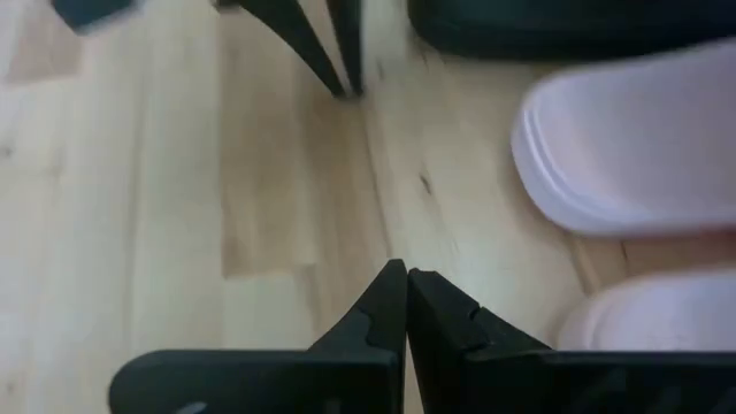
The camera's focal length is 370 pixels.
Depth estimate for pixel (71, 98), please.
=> 21.9 centimetres from the camera.
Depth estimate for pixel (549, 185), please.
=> 15.8 centimetres from the camera.
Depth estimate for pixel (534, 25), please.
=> 19.0 centimetres from the camera.
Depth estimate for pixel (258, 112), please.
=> 20.6 centimetres from the camera.
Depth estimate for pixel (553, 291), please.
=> 16.0 centimetres from the camera.
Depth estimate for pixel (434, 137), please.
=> 19.3 centimetres from the camera.
